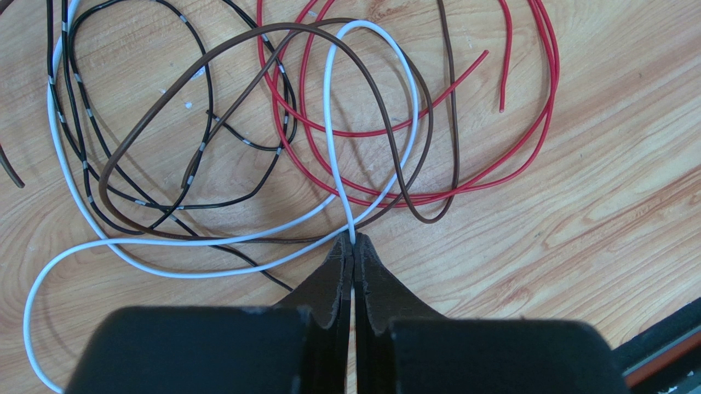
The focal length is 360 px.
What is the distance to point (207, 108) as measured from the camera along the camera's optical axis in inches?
5.38

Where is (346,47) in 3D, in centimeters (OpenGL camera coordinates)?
(-0.3, 5.7, -13.3)

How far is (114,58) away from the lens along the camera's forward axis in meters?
0.13

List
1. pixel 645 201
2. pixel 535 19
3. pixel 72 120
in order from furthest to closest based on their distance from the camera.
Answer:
1. pixel 645 201
2. pixel 535 19
3. pixel 72 120

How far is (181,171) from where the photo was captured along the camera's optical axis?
13.9 cm

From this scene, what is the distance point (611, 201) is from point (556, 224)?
0.103ft

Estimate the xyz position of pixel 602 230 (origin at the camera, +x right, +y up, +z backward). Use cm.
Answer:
(12.2, -1.5, -17.4)

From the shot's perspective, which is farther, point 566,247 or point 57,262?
point 566,247

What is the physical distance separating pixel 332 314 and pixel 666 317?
21.2cm

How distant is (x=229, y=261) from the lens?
147mm

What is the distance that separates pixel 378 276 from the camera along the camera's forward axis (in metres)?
0.10

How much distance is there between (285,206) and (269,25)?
6.8cm

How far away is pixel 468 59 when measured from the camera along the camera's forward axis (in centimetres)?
15.1

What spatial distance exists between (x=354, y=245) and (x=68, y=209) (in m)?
0.11

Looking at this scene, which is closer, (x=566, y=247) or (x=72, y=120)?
(x=72, y=120)

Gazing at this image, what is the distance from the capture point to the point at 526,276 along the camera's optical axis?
17.1cm

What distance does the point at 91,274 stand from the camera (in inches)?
5.45
